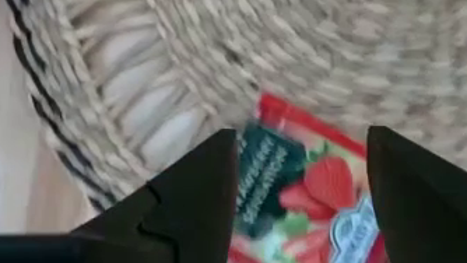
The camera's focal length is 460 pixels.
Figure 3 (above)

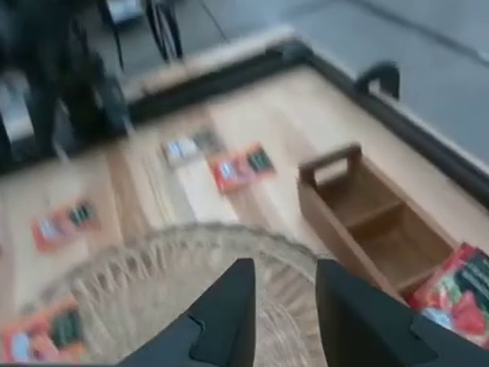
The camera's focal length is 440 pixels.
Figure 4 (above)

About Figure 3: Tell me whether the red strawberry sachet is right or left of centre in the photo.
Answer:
right
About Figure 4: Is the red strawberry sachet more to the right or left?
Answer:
right
